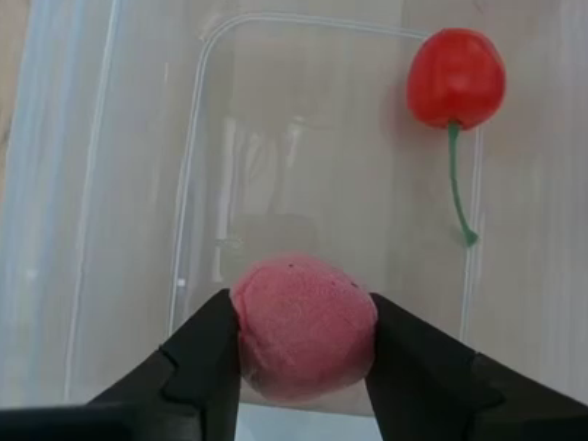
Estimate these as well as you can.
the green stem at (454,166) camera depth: 13.2 cm
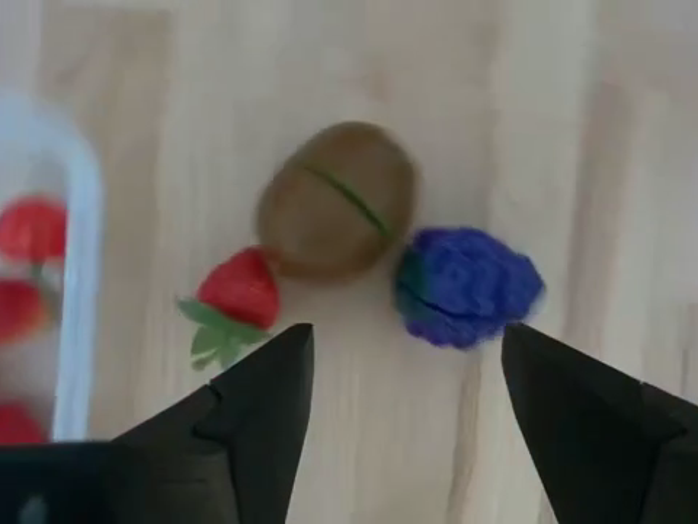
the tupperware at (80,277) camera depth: 19.3 cm
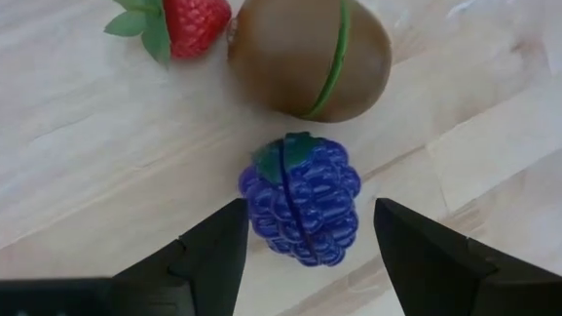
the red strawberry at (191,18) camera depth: 11.2 cm
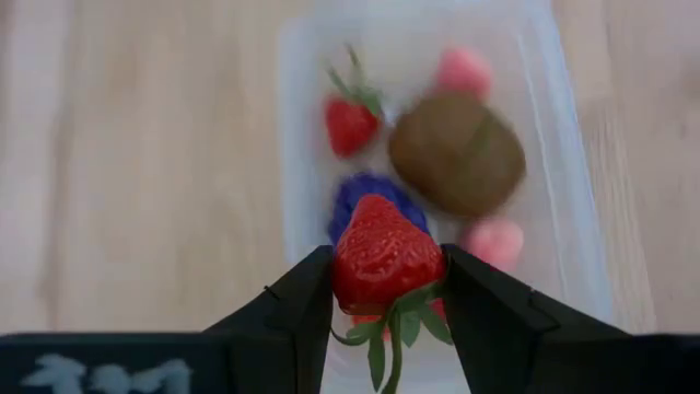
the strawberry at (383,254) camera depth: 8.9 cm
